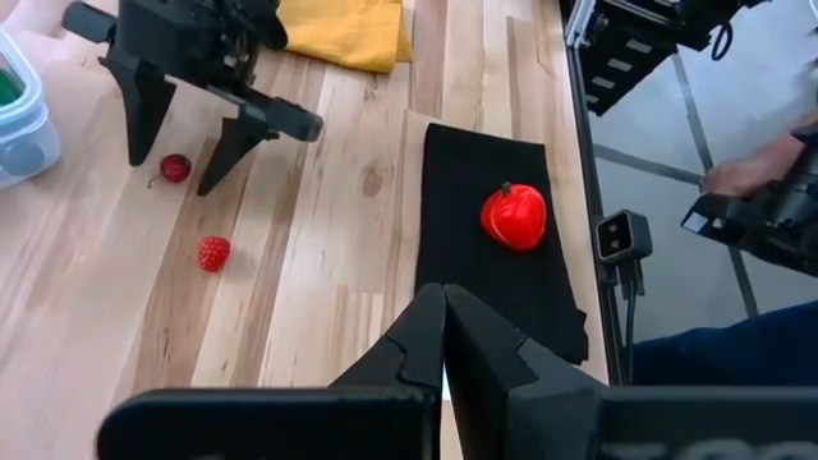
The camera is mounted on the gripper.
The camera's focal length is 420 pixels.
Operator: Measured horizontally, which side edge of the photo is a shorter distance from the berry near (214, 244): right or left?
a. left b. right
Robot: a
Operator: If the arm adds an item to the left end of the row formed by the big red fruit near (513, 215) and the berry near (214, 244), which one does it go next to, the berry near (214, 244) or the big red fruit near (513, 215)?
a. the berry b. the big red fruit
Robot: a
